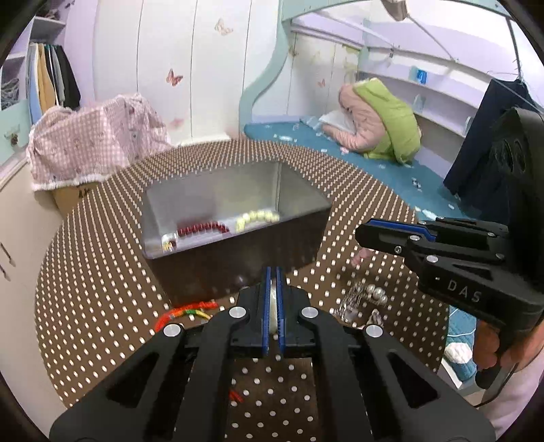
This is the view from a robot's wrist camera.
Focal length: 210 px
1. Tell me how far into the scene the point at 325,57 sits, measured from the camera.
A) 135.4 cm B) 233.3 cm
A)
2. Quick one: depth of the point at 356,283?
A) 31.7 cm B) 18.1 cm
B)
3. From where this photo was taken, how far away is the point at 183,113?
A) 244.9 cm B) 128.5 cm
B)
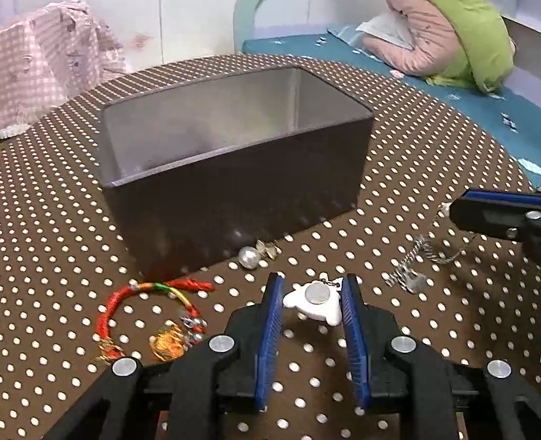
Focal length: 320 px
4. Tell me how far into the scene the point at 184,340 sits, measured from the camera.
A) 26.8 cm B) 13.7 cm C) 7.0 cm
B)
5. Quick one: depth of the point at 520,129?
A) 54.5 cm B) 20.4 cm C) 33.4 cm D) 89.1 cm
D)
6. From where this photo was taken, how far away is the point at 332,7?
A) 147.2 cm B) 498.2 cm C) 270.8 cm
A)
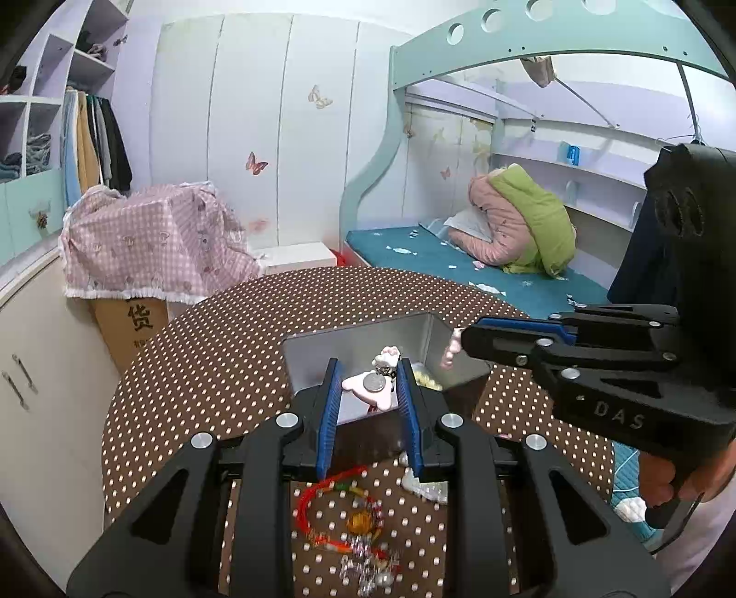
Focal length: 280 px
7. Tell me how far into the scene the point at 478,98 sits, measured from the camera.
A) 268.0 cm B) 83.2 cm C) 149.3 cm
C)
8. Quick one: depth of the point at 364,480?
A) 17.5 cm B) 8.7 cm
A)
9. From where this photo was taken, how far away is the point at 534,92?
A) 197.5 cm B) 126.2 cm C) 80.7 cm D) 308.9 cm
B)
